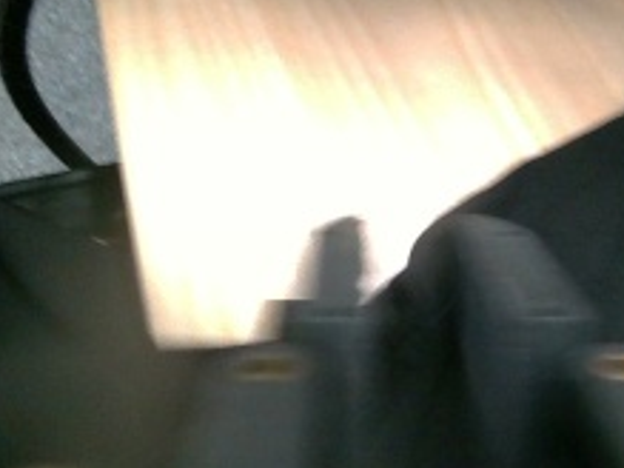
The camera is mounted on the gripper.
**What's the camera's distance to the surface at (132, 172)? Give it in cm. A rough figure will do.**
14

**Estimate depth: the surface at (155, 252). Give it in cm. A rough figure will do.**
13

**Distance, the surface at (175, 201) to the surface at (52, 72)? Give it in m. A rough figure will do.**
1.04

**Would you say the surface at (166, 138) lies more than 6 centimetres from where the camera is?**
Yes

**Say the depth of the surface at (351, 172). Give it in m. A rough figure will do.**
0.13

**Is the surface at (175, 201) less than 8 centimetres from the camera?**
No

